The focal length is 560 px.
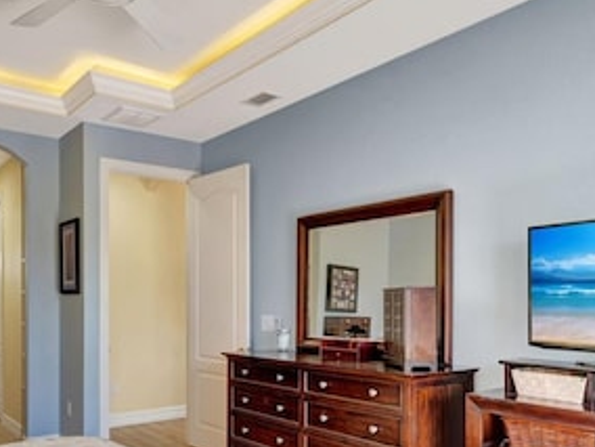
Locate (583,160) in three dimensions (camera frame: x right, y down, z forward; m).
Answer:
(1.22, -0.25, 2.68)

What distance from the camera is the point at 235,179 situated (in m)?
4.38

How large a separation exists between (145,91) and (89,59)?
0.42 m

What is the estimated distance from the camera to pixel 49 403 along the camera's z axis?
430 centimetres

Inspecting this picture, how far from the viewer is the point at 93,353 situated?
4.03 m

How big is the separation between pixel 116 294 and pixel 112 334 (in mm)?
421

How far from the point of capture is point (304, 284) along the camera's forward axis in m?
3.79

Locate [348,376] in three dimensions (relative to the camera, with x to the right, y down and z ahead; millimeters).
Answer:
(246, 785, 2798)

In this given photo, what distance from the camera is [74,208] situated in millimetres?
4299

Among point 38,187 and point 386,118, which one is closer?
point 386,118

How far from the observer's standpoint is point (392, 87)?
11.4ft

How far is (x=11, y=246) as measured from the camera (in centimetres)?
512

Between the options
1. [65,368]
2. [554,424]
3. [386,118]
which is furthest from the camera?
[65,368]

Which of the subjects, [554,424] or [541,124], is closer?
[554,424]

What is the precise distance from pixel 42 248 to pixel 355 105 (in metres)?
2.78

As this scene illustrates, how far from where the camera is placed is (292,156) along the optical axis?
408 centimetres

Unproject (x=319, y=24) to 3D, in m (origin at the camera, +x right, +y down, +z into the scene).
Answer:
(0.08, -0.95, 2.92)

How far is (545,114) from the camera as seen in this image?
9.25 feet

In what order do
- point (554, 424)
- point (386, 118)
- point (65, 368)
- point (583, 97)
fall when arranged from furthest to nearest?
point (65, 368) > point (386, 118) > point (583, 97) > point (554, 424)

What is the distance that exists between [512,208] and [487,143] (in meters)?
0.36

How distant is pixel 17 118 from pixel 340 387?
3.13 m

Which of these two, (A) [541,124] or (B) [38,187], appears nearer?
(A) [541,124]

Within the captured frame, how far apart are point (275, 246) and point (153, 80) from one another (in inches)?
56.9
